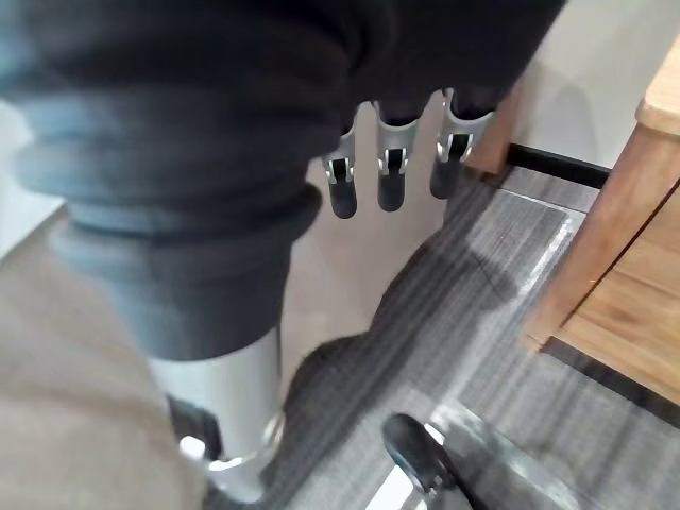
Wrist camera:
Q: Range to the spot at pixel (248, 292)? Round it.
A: 8 centimeters.
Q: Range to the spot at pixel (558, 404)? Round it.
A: 65 centimeters.
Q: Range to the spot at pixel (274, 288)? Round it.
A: 9 centimeters.
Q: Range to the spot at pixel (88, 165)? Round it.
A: 5 centimeters.
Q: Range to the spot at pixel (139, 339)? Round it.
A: 9 centimeters.
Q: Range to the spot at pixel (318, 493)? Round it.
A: 67 centimeters.
